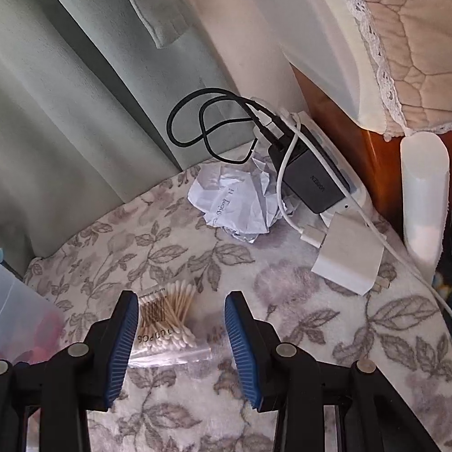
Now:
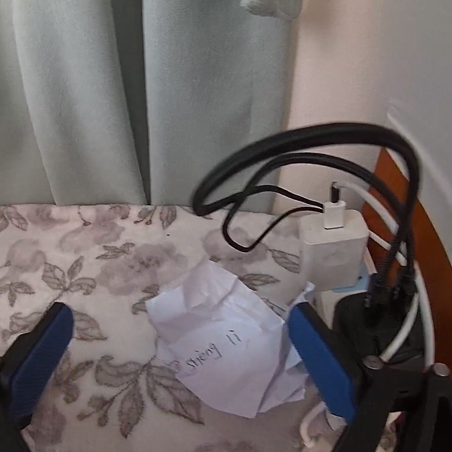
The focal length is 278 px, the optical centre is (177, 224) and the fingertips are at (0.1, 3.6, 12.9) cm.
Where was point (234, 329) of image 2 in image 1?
[230, 188]
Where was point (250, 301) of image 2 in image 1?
[231, 172]
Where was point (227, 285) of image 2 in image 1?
[218, 171]
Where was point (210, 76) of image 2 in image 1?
[171, 82]
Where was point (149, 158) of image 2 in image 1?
[166, 144]
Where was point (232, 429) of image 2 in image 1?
[271, 255]
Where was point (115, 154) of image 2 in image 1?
[145, 151]
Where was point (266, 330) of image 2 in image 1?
[243, 180]
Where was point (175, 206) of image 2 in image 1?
[198, 164]
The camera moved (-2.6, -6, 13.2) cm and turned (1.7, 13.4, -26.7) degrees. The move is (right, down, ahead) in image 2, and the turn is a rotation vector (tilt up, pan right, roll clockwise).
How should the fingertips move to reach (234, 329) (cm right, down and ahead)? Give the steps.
Match in image 1: (230, 188)
Lens distortion: small
Without the rotation = (230, 188) rotated by (-1.7, -13.4, 26.7) degrees = (175, 209)
Disparity in y = 209 − 329 = -120 px
Pixels from centre = 209 − 224 = -15 px
Depth = (focal length × move down − pixels from centre × move ahead) / disparity = (278 × (-6) − (-15) × 13.2) / (-120) = (-1668 − (-198)) / (-120) = -1470 / (-120) = 12.2 cm
Right of the camera ≈ 2.7 cm
Down from the camera ≈ 4.9 cm
From the fingertips = (right, down, depth) − fingertips = (2.7, 4.9, 12.2) − (0.1, 3.6, 12.9) = (2.6, 1.3, -0.7) cm
Would the fingertips close on that exact spot? maybe
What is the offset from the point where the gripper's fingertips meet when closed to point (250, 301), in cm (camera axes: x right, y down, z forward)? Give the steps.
Match in image 1: (231, 172)
Lens distortion: small
Without the rotation = (231, 172) rotated by (-1.7, -13.4, 26.7) degrees = (183, 196)
Disparity in y = 196 − 301 = -105 px
Pixels from centre = 196 − 224 = -28 px
Depth = (focal length × move down − pixels from centre × move ahead) / disparity = (278 × (-6) − (-28) × 13.2) / (-105) = (-1668 − (-369.6)) / (-105) = -1298.4 / (-105) = 12.4 cm
Right of the camera ≈ 3.4 cm
Down from the camera ≈ 3.6 cm
From the fingertips = (right, down, depth) − fingertips = (3.4, 3.6, 12.4) − (0.1, 3.6, 12.9) = (3.3, 0.0, -0.5) cm
Would the fingertips close on that exact spot? maybe
